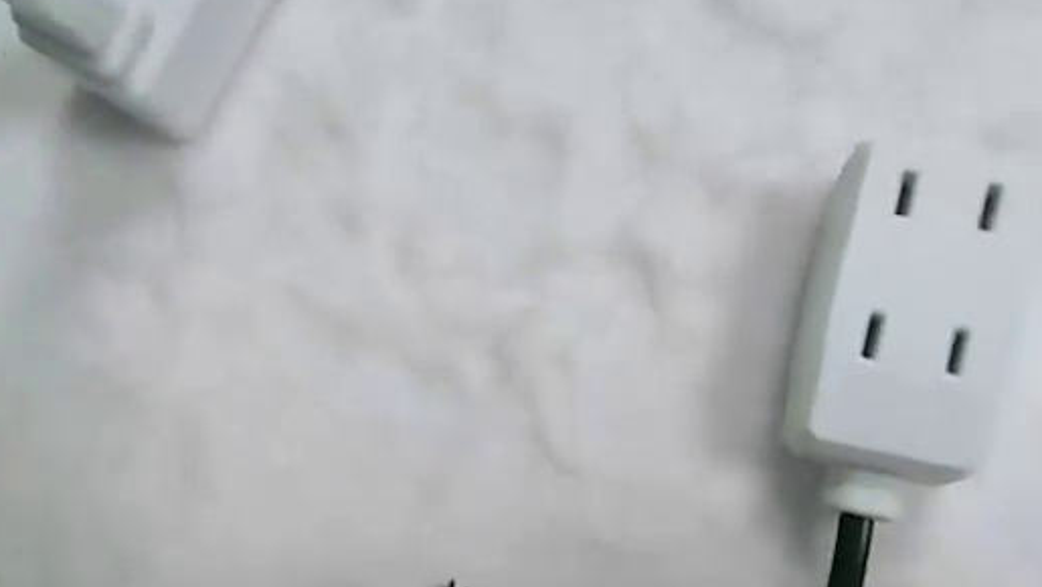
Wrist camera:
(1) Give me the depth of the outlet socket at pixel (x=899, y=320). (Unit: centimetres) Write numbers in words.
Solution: Twelve centimetres.
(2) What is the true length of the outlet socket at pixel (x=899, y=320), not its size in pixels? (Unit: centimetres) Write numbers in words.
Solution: Four centimetres.
